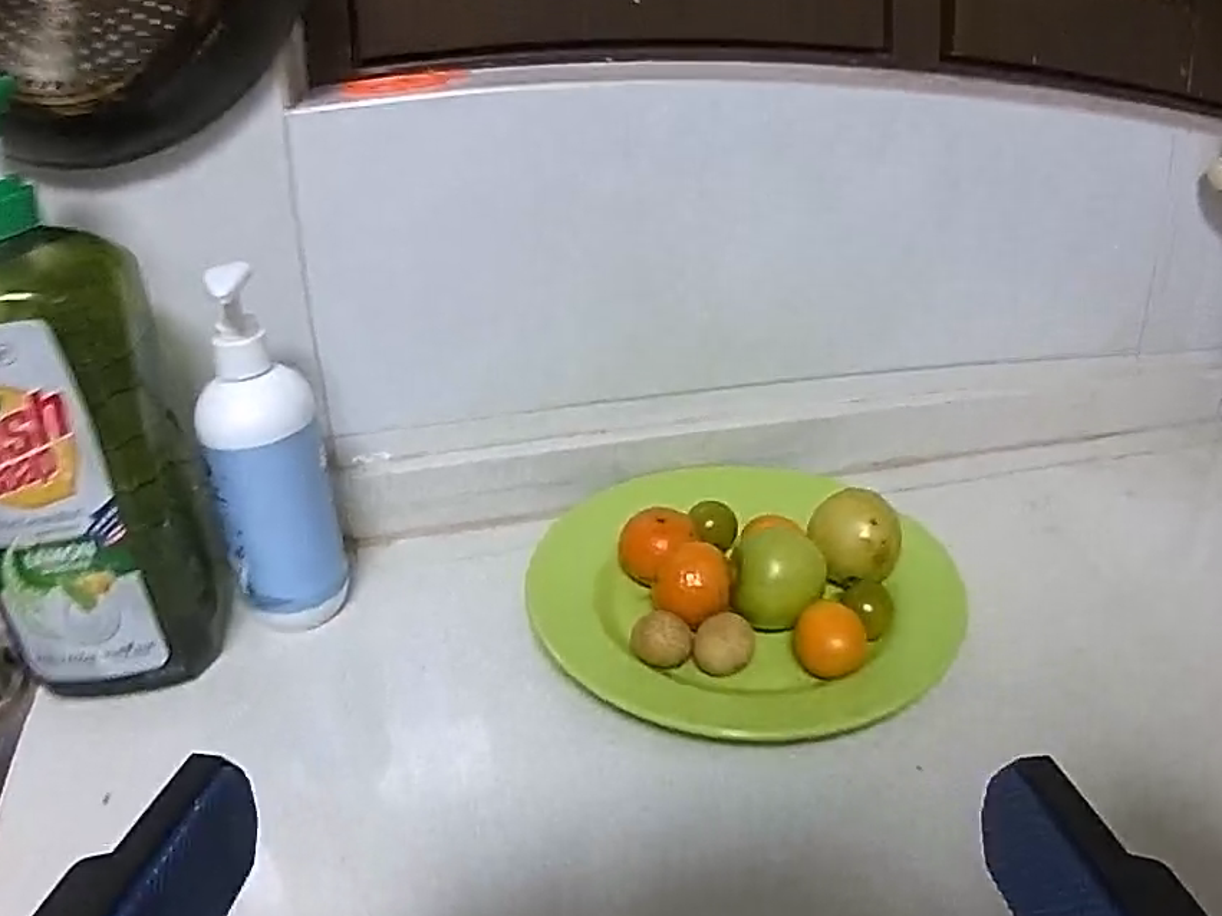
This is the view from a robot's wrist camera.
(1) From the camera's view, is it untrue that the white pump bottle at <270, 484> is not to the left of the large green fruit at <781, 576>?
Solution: Yes
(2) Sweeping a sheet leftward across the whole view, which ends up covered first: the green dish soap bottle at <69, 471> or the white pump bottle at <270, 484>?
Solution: The white pump bottle
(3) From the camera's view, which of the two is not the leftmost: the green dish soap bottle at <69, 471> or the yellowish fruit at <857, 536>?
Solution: The yellowish fruit
